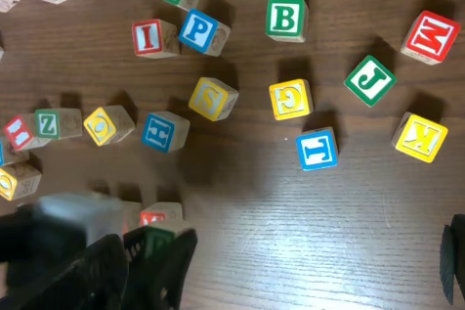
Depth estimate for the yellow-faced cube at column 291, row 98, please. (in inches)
Approximately 10.4 inches.

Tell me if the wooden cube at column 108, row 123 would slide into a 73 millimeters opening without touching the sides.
Yep.

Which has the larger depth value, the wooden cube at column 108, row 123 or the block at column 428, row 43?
The wooden cube.

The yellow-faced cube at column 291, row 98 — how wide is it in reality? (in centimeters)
Approximately 3.3 centimeters.

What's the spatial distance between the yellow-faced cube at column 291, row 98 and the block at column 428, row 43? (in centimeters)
Approximately 11.2 centimeters.

